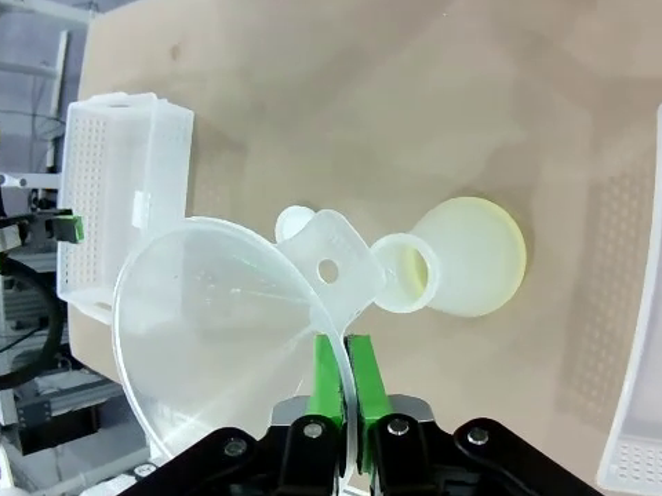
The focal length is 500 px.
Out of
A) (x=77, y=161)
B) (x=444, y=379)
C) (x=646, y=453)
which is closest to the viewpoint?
(x=646, y=453)

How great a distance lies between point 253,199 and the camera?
55.8cm

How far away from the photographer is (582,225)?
0.38 metres

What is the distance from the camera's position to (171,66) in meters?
0.62

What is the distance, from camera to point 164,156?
1.874ft

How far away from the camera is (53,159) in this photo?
2.34 m

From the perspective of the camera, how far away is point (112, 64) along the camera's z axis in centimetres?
69.2

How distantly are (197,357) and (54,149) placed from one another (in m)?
2.63

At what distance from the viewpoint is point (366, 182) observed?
484 mm

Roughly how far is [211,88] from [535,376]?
48.4 cm

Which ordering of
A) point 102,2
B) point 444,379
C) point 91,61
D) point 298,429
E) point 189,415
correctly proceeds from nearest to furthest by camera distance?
1. point 298,429
2. point 189,415
3. point 444,379
4. point 91,61
5. point 102,2

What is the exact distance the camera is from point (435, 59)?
0.44m

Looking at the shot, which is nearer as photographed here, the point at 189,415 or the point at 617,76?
the point at 189,415

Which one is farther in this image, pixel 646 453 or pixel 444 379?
pixel 444 379

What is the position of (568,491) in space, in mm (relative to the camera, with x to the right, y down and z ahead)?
(44, 45, 78)

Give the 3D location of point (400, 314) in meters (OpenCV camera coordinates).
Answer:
(0.066, 0.064, 0.473)

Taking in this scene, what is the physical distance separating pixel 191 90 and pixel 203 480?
59.1 centimetres

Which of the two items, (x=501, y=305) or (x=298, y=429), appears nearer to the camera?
(x=298, y=429)

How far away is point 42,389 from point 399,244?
75.40 inches

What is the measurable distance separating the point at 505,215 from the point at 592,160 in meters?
0.09

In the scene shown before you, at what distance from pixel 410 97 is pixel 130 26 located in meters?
0.48

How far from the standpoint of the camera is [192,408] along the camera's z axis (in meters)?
0.18

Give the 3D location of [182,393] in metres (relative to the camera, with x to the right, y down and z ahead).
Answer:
(-0.057, 0.056, 0.182)
